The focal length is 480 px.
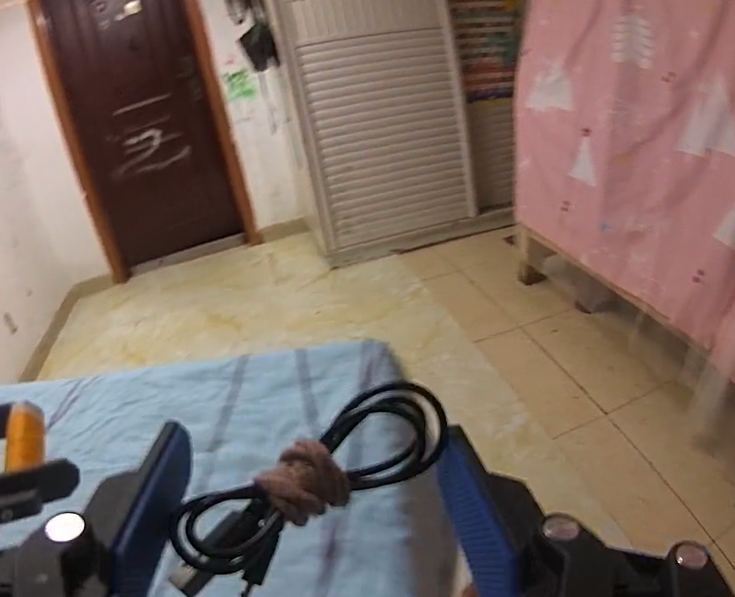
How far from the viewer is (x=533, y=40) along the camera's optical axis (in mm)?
1421

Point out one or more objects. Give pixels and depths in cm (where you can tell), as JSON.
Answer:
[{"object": "brown door", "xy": [141, 102], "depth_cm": 226.3}, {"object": "spool", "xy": [25, 441], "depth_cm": 16.2}, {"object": "brown tie", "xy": [305, 480]}, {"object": "white wardrobe", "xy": [367, 64], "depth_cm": 187.1}, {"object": "coiled black cable", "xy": [383, 433]}]

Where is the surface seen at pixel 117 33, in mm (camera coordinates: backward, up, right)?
(-2047, 1470, -1298)

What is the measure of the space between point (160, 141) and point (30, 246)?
3.022 feet

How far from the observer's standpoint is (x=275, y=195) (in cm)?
264.8

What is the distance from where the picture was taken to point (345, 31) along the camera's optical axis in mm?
1786

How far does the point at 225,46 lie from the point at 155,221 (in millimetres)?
1081

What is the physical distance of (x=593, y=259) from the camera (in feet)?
4.548

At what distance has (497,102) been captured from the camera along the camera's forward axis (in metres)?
2.146

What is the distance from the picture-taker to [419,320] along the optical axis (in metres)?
1.762

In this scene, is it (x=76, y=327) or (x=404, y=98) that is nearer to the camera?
(x=404, y=98)

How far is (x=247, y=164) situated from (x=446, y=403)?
1.796 m

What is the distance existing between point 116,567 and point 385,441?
223 millimetres

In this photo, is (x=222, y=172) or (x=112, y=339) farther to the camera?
(x=222, y=172)

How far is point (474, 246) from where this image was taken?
2227mm

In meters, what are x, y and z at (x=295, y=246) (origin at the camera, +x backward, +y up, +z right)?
(-2.563, 0.281, -0.387)

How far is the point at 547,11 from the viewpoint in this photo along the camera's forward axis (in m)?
1.321

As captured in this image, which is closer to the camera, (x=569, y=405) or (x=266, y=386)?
(x=266, y=386)
